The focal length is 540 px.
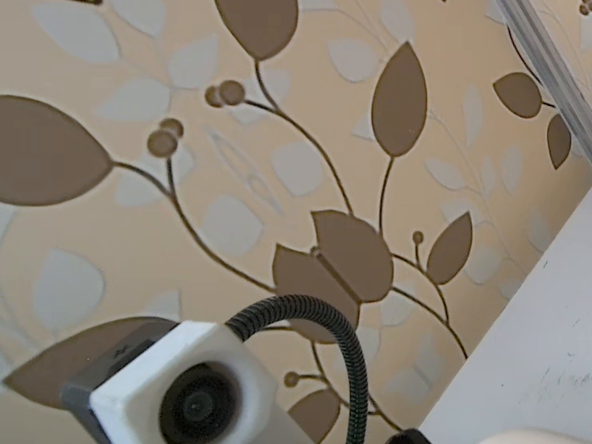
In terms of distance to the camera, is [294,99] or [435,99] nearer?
[294,99]

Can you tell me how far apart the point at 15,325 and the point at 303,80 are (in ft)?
1.209

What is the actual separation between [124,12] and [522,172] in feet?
1.778

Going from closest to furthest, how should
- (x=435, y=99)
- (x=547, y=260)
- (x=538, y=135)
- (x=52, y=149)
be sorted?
(x=52, y=149), (x=547, y=260), (x=435, y=99), (x=538, y=135)

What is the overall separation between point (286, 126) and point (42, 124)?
8.91 inches

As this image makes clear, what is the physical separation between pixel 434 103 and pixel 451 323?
0.974ft

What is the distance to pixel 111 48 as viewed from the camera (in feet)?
2.131

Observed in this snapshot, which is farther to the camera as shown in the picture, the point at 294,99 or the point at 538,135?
the point at 538,135

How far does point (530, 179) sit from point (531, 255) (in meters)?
0.115

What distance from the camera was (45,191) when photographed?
2.052ft

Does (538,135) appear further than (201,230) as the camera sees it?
Yes

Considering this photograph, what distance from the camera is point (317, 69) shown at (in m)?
0.707

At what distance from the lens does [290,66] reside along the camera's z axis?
0.698 m

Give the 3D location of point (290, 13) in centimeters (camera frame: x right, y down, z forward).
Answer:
(0.2, -23.9, 70.4)

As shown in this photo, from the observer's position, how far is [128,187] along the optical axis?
64.3 centimetres

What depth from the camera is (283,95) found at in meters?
0.693

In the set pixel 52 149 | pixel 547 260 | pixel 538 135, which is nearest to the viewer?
pixel 52 149

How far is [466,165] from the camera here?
761 mm

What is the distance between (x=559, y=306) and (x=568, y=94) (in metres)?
0.391

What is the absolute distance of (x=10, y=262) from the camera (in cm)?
61.3

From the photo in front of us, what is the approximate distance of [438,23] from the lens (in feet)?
2.504

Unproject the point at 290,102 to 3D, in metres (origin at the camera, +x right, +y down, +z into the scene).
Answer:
(0.001, -0.136, 0.695)

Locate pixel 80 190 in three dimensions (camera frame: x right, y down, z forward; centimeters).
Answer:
(-19.2, -2.8, 63.2)
